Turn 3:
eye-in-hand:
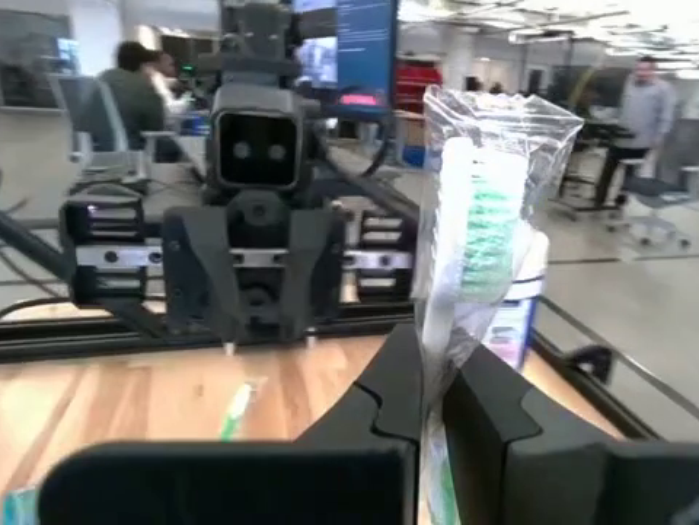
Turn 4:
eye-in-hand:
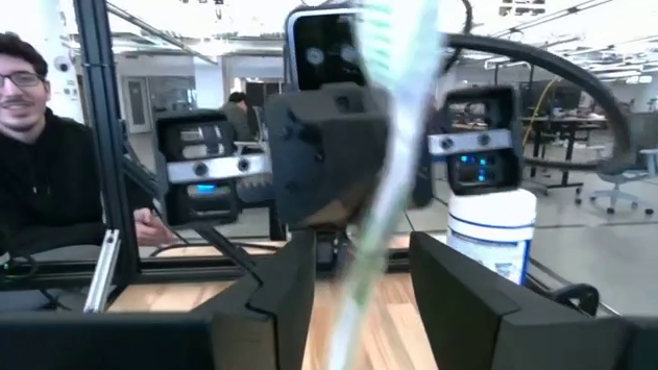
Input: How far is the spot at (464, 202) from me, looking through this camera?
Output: about 0.44 metres
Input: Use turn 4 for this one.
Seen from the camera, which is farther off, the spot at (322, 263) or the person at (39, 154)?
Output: the person at (39, 154)
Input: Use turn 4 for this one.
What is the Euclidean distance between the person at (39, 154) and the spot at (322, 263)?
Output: about 0.86 metres
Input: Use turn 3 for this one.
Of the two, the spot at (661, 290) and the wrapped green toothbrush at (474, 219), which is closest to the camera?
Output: the wrapped green toothbrush at (474, 219)
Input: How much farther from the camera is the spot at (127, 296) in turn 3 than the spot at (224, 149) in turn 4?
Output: 0.09 metres
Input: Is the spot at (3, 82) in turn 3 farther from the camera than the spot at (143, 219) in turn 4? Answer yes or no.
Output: yes
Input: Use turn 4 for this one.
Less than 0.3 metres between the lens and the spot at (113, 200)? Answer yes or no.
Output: no
